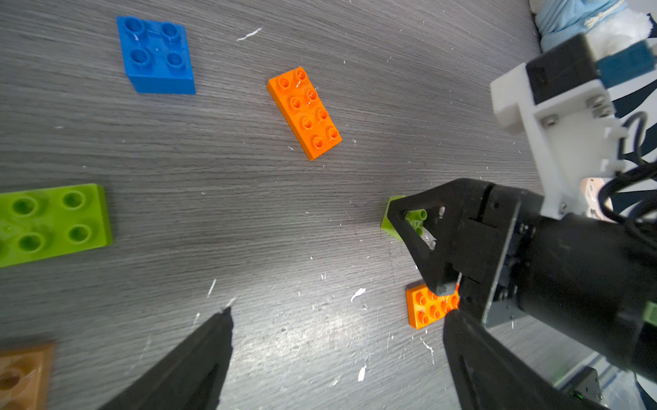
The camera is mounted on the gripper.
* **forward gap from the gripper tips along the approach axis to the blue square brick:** 0.089 m
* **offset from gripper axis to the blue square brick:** 0.101 m left and 0.098 m up
